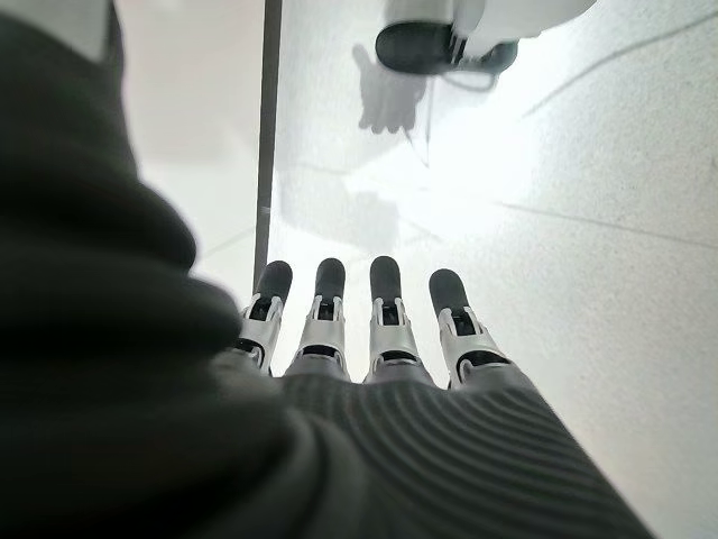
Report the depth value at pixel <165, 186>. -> 356mm
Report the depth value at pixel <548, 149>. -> 484mm
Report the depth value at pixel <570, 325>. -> 548mm
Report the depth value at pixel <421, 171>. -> 530mm
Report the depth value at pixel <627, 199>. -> 480mm
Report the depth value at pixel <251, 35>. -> 437mm
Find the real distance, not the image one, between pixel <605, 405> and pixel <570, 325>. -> 155mm
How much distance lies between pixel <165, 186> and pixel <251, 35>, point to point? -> 225mm
